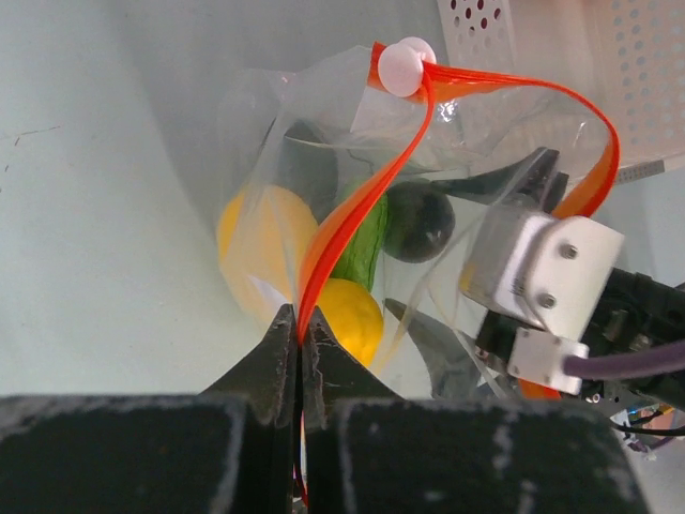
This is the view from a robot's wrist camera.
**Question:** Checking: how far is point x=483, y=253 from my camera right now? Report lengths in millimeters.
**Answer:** 194 mm

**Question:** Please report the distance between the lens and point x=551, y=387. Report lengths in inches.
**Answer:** 6.9 in

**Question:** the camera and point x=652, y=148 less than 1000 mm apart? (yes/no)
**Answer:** Yes

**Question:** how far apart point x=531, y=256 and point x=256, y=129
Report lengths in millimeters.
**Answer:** 241 mm

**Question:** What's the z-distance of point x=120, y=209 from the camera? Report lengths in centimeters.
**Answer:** 31.3 cm

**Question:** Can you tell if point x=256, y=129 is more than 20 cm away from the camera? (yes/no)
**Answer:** Yes

